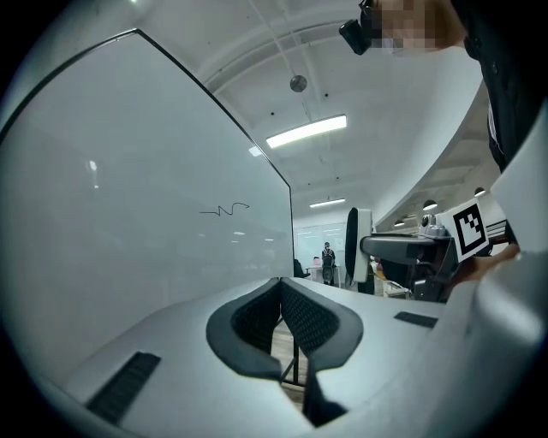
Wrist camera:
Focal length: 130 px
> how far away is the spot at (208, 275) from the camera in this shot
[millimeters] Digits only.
337
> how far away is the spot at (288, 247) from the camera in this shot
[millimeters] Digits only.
925
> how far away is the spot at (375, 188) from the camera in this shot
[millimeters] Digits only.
4136
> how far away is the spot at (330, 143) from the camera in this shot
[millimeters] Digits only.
2906
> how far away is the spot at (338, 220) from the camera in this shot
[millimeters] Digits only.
5008
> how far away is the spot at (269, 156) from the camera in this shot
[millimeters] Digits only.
3454
